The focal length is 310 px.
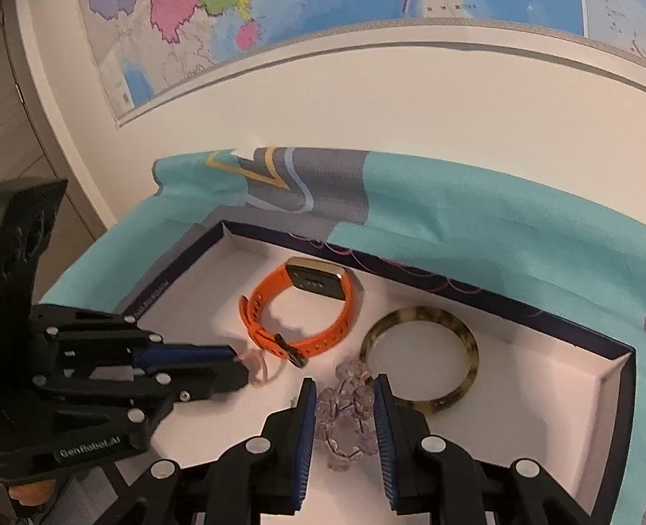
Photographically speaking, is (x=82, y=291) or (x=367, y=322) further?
(x=82, y=291)

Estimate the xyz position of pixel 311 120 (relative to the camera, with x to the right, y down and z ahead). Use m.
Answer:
(-0.013, -0.135, 0.276)

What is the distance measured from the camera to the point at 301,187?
1.029 feet

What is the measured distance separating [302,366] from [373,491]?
0.076 m

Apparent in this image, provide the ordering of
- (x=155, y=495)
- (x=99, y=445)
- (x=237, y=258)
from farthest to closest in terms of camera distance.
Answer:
(x=237, y=258), (x=99, y=445), (x=155, y=495)

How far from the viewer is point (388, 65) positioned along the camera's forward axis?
19.7 cm

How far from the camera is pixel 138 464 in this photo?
0.441ft

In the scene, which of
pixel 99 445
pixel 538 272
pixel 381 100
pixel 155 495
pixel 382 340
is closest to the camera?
pixel 155 495

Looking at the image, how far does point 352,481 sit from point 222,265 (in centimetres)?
19.5

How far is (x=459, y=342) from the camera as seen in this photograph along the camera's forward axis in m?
0.150

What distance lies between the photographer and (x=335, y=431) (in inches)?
4.70

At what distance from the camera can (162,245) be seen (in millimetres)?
319

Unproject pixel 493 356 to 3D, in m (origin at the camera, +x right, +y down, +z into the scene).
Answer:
(0.088, 0.046, 0.138)

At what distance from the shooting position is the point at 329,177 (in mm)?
278

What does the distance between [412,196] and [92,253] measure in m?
0.440

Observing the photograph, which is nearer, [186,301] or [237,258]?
[186,301]

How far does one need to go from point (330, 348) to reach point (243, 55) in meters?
0.293

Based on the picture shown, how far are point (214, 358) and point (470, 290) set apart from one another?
0.461 ft

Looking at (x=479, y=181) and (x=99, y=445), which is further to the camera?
(x=479, y=181)

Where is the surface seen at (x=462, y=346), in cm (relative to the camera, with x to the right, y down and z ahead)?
(7.3, 4.2, 14.8)

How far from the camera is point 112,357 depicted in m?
0.137

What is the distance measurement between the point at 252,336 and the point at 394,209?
15.5 cm

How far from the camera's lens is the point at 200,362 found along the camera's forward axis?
0.497 ft
